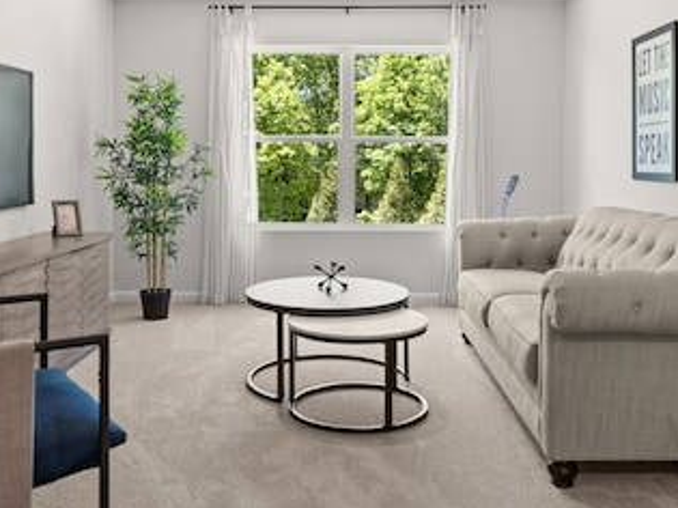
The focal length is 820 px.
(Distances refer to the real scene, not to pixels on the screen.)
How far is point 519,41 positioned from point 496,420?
3.71 metres

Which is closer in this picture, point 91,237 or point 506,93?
point 91,237

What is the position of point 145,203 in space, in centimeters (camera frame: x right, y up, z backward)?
(-138, 37, -583)

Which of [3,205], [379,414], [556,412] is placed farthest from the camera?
[3,205]

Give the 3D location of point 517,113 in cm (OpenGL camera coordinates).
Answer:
(143, 114, -646)

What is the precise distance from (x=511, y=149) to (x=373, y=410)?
332 centimetres

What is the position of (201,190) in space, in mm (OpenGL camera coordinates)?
(-1076, 505, -6365)

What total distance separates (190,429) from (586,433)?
1.63 metres

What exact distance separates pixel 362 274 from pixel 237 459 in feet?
11.3

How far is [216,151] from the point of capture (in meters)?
6.41

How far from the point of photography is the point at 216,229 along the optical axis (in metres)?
6.46

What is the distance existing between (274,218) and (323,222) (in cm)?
41

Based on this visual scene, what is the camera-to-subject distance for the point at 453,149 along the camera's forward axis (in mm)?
6425

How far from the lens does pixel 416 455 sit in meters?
3.28

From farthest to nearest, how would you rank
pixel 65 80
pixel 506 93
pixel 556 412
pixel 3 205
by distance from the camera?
pixel 506 93, pixel 65 80, pixel 3 205, pixel 556 412

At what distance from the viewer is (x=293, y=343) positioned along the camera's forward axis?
13.1 ft

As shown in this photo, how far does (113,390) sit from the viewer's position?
4.10m

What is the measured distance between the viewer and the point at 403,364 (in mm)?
4527

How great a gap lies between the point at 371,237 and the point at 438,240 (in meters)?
0.54

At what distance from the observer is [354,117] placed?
658cm

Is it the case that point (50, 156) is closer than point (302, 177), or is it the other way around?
point (50, 156)

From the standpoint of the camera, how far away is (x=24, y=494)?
217cm

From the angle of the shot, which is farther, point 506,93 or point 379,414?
point 506,93
